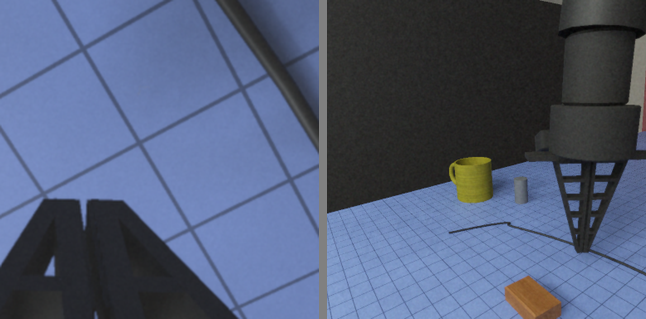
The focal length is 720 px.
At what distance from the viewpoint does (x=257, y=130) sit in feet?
0.451

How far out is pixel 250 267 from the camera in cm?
14.9

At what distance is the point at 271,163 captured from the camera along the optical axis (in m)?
0.141

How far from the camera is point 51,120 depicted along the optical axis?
132mm
